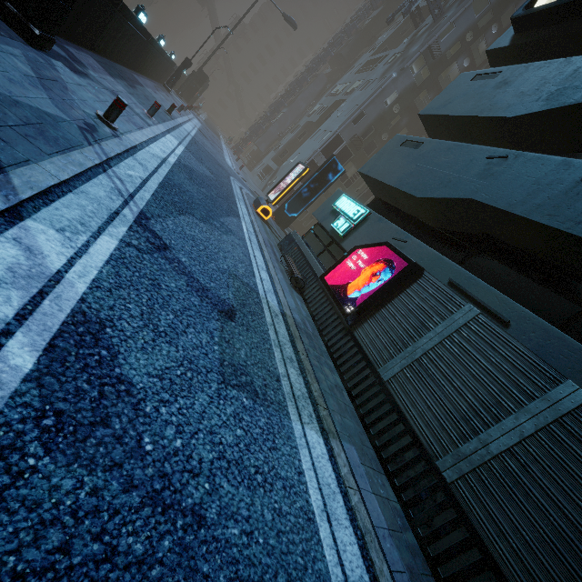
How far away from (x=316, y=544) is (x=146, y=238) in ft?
13.4

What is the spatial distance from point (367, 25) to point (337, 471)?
156 ft

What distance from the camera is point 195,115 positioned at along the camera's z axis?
102 feet

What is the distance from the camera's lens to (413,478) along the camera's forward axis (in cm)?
452

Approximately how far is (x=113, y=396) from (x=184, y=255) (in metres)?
2.98

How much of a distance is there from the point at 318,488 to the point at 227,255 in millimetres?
4766

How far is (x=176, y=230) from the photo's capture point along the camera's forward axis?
520 cm

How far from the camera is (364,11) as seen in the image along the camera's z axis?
34906mm

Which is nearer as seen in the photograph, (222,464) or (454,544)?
(222,464)

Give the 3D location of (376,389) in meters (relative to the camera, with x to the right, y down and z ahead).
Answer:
(1.69, 1.96, 5.79)

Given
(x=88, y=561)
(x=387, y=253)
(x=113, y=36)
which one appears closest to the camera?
(x=88, y=561)

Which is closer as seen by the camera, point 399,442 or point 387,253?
point 399,442

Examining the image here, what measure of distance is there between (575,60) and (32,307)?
12111 millimetres

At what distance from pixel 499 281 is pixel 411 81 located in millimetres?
25395

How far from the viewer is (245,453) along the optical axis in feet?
9.05

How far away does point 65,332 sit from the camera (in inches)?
85.4

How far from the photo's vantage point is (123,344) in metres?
2.52

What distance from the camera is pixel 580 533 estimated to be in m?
3.20

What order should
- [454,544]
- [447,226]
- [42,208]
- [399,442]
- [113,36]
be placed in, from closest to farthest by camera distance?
[42,208] < [454,544] < [399,442] < [447,226] < [113,36]

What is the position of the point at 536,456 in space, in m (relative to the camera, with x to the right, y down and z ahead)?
(3.18, 2.15, 3.76)

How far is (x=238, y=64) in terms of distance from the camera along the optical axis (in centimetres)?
7394

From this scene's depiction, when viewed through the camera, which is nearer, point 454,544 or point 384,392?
point 454,544

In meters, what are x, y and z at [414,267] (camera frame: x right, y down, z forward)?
(2.88, -0.54, 6.79)
